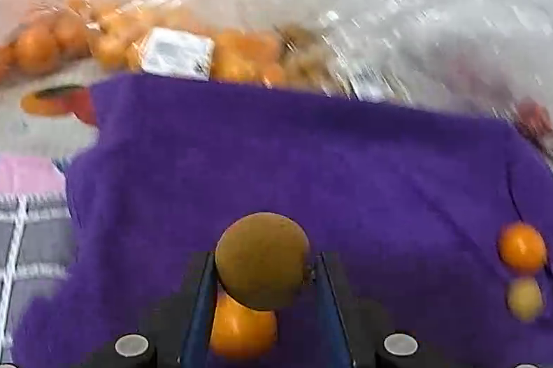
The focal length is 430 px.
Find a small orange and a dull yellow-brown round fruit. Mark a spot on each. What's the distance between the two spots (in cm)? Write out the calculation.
Small orange: at (521, 242), depth ≈ 25.2 cm
Dull yellow-brown round fruit: at (264, 248), depth ≈ 11.3 cm
Difference in the image plane ≈ 17.9 cm
Depth difference = 25.2 − 11.3 = 13.9 cm
Distance = √(difference in the image plane² + depth difference²) = √(17.9² + 13.9²) = 22.7 cm
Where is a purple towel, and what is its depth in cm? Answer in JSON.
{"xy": [412, 195], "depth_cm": 29.9}
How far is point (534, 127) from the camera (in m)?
0.385
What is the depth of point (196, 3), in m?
0.330
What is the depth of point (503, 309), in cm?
23.5
